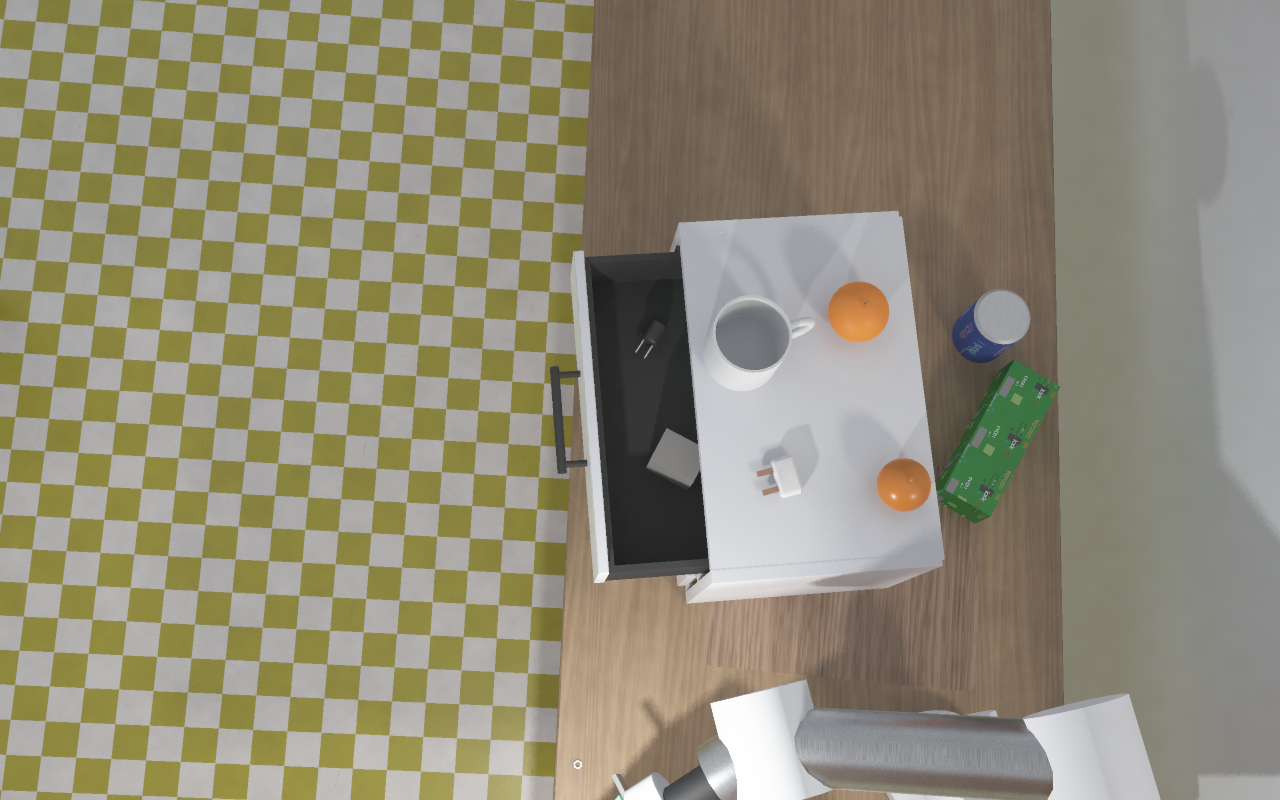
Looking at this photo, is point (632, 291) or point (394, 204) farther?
point (394, 204)

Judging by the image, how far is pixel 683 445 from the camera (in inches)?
70.74

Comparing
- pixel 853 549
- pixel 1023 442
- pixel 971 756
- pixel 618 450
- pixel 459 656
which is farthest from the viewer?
pixel 459 656

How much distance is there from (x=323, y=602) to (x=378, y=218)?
0.682 meters

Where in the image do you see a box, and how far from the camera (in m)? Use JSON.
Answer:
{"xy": [995, 441], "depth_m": 1.973}

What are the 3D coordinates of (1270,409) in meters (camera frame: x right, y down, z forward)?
(0.733, 0.011, 1.783)

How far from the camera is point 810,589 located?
190.8 cm

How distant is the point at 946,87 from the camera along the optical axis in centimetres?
214.9

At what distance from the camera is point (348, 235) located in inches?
106.68

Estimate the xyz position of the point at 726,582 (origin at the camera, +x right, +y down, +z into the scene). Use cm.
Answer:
(9.7, 20.4, 171.1)

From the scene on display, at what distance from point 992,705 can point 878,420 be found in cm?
45.8

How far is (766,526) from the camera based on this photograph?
1725mm

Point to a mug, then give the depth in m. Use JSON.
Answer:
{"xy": [750, 342], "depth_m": 1.766}

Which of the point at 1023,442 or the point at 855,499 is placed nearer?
the point at 855,499

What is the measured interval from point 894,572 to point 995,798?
0.302 metres

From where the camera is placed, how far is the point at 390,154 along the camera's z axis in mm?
2748

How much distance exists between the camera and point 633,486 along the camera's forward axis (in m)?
1.847

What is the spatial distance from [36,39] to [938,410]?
1.760 meters

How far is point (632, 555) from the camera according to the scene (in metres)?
1.829
